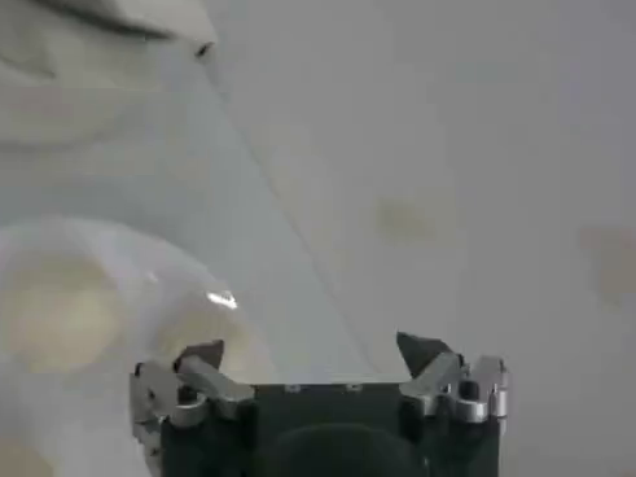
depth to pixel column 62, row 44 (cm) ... 24.6
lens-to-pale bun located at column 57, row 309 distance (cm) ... 29.3
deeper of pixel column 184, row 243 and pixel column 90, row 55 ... pixel column 184, row 243
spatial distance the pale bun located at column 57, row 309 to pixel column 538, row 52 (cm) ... 49.3
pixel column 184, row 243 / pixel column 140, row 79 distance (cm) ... 18.4
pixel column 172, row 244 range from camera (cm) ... 42.0
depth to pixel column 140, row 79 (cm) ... 29.2
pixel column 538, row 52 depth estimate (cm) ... 43.4
